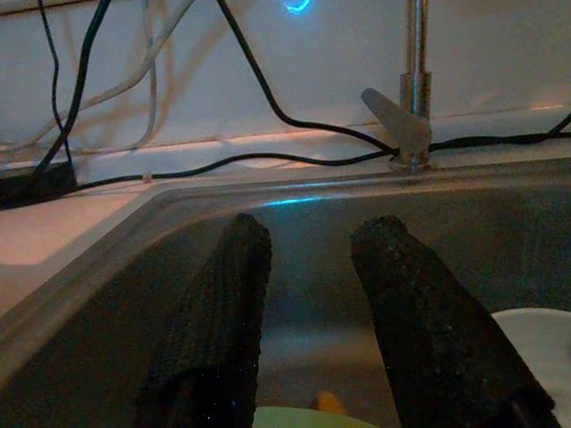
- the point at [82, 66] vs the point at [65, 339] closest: The point at [65, 339]
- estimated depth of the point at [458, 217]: 0.314 m
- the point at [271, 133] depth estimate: 0.406 m
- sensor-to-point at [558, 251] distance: 0.305 m
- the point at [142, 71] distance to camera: 0.323 m
